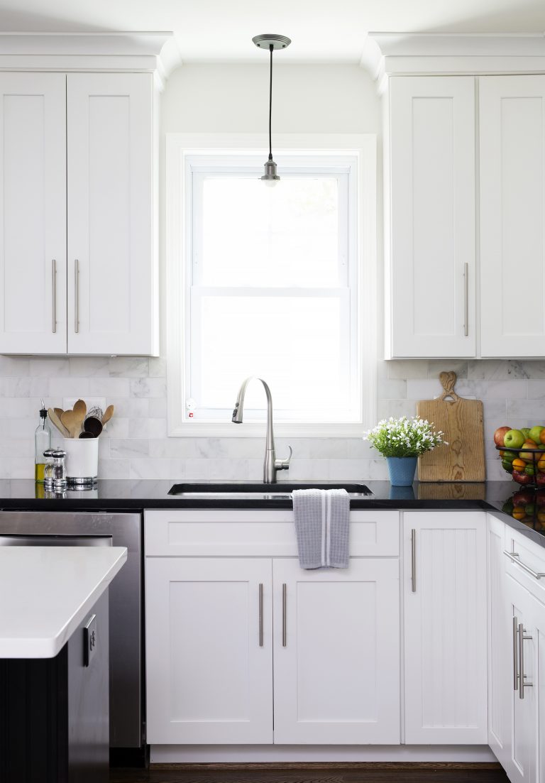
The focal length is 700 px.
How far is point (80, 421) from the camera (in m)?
2.936
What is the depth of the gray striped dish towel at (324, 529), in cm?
246.7
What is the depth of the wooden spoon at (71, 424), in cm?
292.0
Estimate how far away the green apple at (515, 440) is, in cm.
281.8
